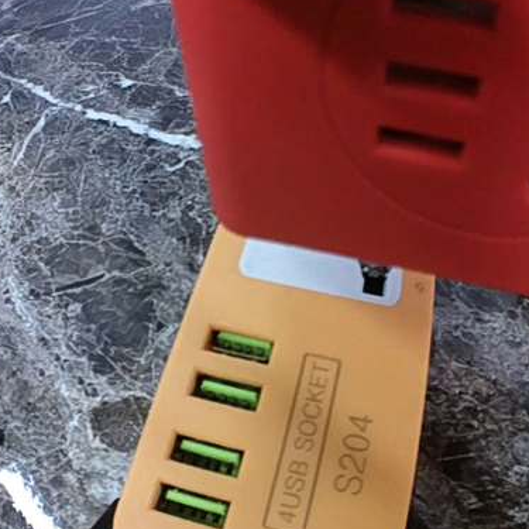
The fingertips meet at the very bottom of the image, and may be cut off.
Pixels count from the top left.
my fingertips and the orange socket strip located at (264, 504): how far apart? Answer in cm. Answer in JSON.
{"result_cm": 2.4}
